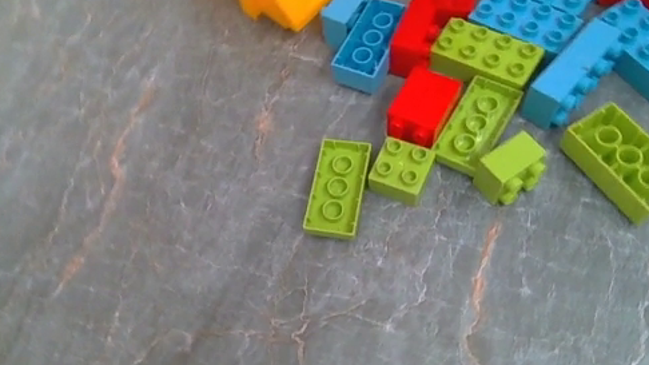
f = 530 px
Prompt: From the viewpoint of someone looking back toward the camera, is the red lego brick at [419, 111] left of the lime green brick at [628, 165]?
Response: No.

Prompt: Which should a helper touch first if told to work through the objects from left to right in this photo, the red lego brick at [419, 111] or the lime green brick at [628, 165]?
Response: The red lego brick.

